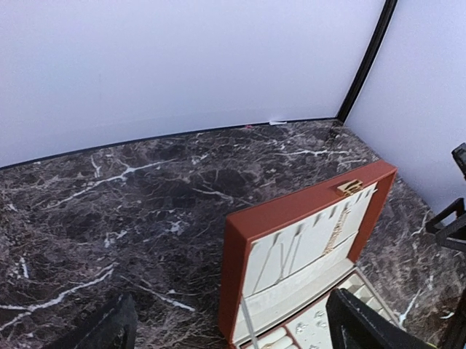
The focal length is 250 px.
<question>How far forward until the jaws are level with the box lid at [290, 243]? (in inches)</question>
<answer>4.6 in.</answer>
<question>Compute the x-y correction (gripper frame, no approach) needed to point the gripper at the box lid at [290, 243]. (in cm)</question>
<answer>Right: 5.6 cm and down: 6.3 cm.</answer>
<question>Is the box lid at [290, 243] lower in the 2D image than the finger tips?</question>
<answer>No.</answer>
